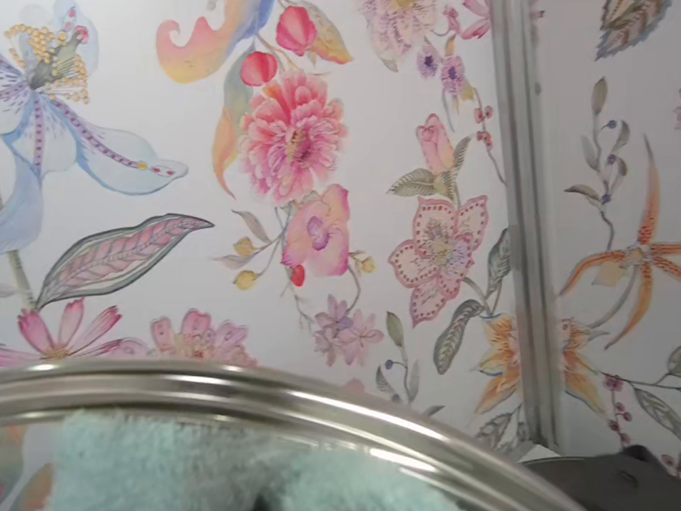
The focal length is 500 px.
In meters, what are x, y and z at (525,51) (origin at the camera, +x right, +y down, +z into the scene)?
(0.226, -0.239, 0.639)

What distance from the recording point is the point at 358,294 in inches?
23.11

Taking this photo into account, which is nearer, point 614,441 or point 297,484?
point 297,484

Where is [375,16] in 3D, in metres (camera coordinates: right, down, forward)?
(0.035, -0.245, 0.546)

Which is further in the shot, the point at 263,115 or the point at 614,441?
the point at 614,441

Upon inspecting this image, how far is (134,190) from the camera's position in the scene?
0.425m

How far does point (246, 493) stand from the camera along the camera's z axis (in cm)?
8.5

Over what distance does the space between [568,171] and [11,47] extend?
0.617 metres

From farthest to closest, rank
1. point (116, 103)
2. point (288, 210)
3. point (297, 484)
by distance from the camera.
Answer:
point (288, 210) → point (116, 103) → point (297, 484)

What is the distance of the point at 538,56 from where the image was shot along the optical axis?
640 mm

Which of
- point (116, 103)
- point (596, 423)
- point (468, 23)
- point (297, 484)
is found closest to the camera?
point (297, 484)

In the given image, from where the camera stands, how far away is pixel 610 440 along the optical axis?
2.369 feet

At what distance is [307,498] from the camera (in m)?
0.082

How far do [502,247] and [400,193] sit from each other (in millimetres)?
197

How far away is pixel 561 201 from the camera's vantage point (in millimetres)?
673

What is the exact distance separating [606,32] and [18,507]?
72.9 centimetres

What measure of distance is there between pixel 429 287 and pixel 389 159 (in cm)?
16.6

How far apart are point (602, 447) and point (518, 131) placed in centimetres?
42.9

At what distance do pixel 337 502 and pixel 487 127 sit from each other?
0.641 meters

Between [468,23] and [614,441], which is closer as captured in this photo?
[468,23]

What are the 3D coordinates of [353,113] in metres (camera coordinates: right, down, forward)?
(0.012, -0.147, 0.548)

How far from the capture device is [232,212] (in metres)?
0.482

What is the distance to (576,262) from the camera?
0.683 meters
